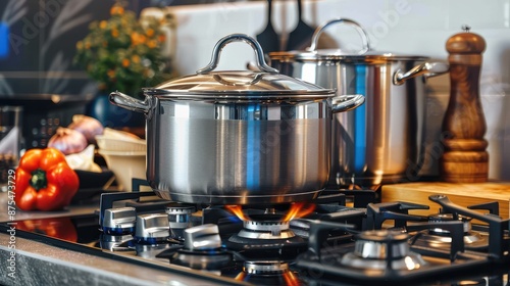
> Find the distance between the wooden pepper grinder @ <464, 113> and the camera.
2.07 m
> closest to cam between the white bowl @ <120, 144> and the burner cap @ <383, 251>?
the burner cap
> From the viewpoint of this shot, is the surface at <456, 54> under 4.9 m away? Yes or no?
yes
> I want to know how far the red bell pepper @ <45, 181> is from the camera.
2.12 m
